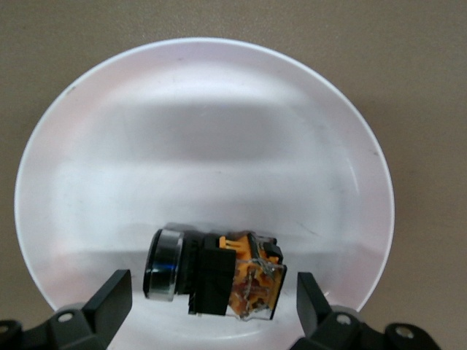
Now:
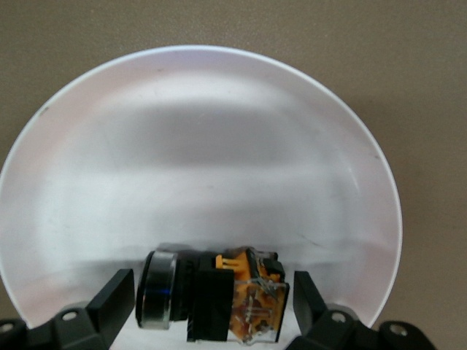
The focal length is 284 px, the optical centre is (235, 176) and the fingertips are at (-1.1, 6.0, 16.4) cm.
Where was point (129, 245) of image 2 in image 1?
[138, 222]
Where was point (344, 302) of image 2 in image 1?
[335, 290]
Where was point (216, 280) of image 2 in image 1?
[219, 259]
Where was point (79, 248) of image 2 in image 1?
[91, 222]
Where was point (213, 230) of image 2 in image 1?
[217, 214]
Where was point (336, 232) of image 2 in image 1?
[332, 223]
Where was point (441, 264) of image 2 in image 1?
[427, 259]
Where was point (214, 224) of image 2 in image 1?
[219, 209]
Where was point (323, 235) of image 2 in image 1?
[320, 225]
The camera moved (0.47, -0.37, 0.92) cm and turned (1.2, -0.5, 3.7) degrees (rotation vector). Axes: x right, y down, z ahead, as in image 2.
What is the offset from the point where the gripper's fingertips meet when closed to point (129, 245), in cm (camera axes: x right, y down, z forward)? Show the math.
In image 1: (138, 222)
Lens distortion: small
With the camera's turn undone = (138, 222) rotated by (-1.2, 0.5, -3.7) degrees = (144, 234)
Shift in x = 144 − 129 = 15 px
Pixels from centre = 144 − 235 = -91 px
Depth = (focal length × move right − pixels from centre × move ahead) ÷ shift = (284 × 0.47 − (-91) × 0.92) ÷ 15 = (133.48 − (-83.72)) ÷ 15 = 217.2 ÷ 15 = 14.5 cm
Right of the camera = (x − centre x) × depth ÷ focal length = (129 − 235) × 14.5 ÷ 284 = -5.4 cm
Down from the camera = (y − centre y) × depth ÷ focal length = (245 − 176) × 14.5 ÷ 284 = 3.5 cm
From the fingertips = (right, down, depth) − fingertips = (-5.4, 3.5, 14.5) − (-1.1, 6.0, 16.4) = (-4.3, -2.5, -1.9) cm
Would closing now pinch that exact spot? no
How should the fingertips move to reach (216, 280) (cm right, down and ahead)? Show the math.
In image 1: (219, 259)
Lens distortion: small
With the camera's turn undone = (219, 259) rotated by (-1.2, 0.5, -3.7) degrees = (227, 266)
Shift in y = 266 − 280 = -14 px
Pixels from centre = 266 − 176 = 90 px
Depth = (focal length × move down − pixels from centre × move ahead) ÷ shift = (284 × (-0.37) − 90 × 0.92) ÷ (-14) = (-105.08 − 82.8) ÷ (-14) = -187.88 ÷ (-14) = 13.4 cm
Right of the camera = (x − centre x) × depth ÷ focal length = (216 − 235) × 13.4 ÷ 284 = -0.9 cm
Down from the camera = (y − centre y) × depth ÷ focal length = (280 − 176) × 13.4 ÷ 284 = 4.9 cm
From the fingertips = (right, down, depth) − fingertips = (-0.9, 4.9, 13.4) − (-1.1, 6.0, 16.4) = (0.2, -1.1, -3.0) cm
Would closing now pinch that exact spot? maybe
